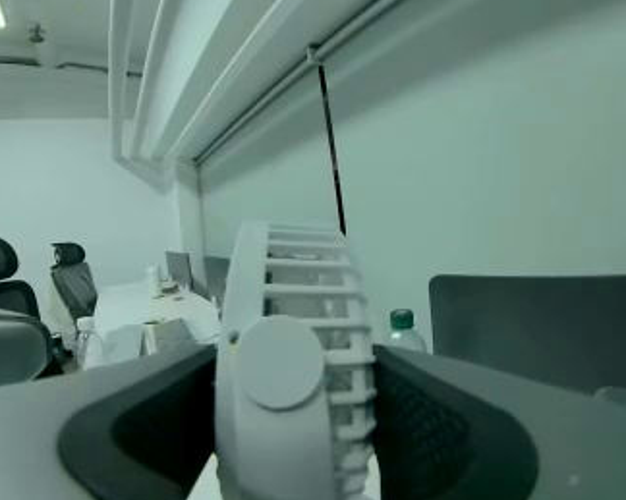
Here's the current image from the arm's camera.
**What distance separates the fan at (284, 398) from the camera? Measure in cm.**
6.7

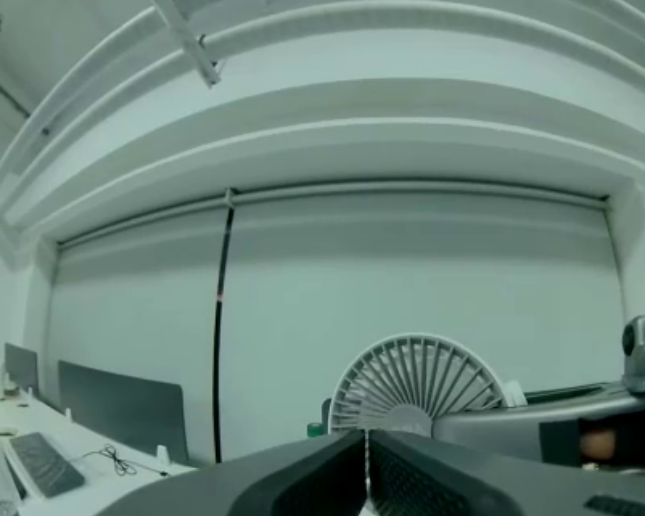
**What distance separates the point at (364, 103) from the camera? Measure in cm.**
88.5

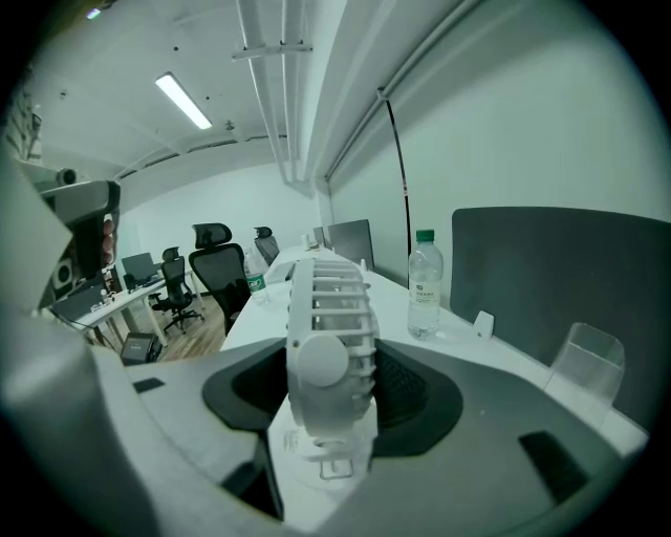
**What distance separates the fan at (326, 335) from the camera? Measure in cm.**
7.1

